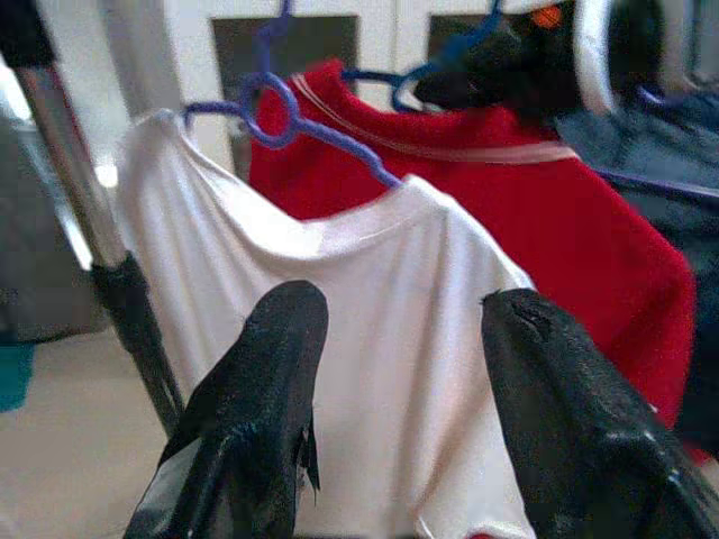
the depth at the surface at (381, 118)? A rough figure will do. Around 298 mm
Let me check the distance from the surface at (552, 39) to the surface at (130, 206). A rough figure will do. Around 298 mm
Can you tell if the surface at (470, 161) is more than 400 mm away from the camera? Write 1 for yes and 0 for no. 0
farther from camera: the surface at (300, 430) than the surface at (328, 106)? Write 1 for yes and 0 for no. 0
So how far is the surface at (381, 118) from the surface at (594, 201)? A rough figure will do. Around 140 mm
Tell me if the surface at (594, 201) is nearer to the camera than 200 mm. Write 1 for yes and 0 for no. 0
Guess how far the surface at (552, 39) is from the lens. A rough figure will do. Around 225 mm
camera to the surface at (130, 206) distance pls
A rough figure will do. Around 342 mm
